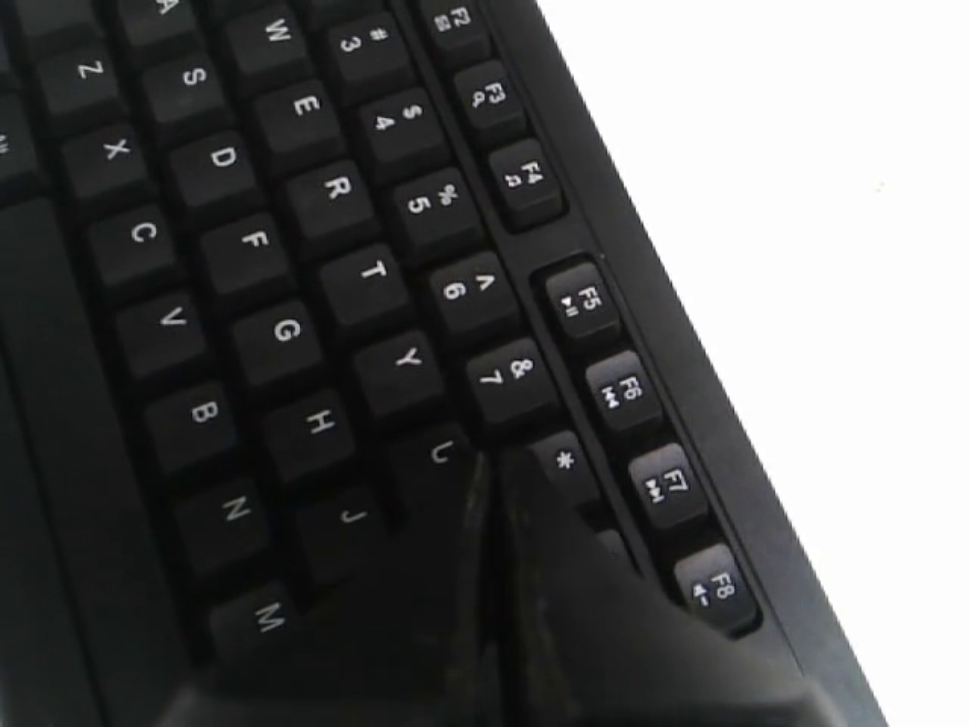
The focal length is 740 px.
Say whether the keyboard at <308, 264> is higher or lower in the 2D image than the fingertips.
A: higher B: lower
A
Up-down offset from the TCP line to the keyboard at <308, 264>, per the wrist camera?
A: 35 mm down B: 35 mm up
B
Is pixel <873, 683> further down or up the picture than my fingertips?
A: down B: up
A
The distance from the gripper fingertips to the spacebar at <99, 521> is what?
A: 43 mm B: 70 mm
B
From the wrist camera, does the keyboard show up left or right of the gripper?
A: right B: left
B
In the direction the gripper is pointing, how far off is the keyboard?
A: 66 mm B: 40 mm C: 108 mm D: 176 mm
B
